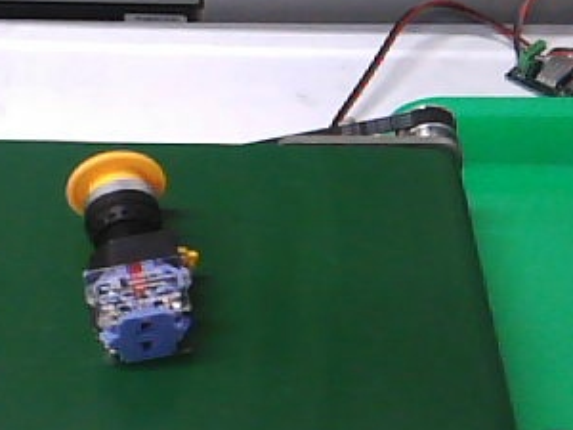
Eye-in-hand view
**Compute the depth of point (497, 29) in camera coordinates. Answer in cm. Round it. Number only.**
58

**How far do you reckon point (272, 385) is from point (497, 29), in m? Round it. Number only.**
0.34

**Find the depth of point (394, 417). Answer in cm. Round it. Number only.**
32

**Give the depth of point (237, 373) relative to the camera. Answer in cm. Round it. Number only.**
33

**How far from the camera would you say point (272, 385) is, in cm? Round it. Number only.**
32

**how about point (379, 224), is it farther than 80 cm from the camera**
No

